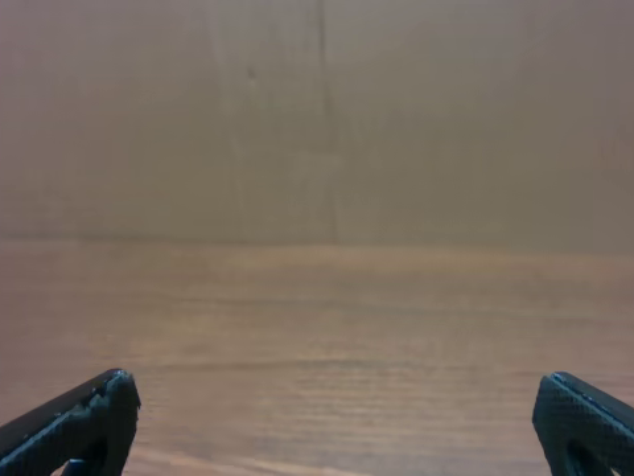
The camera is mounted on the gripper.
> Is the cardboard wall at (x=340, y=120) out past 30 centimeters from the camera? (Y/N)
Y
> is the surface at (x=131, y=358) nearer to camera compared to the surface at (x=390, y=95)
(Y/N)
Y
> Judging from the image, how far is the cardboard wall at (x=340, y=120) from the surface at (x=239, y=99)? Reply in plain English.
About 14.1 centimeters.
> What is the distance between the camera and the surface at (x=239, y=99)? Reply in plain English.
I'd say 58.7 centimeters.
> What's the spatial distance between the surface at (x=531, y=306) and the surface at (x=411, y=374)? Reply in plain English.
Just about 18.0 centimeters.
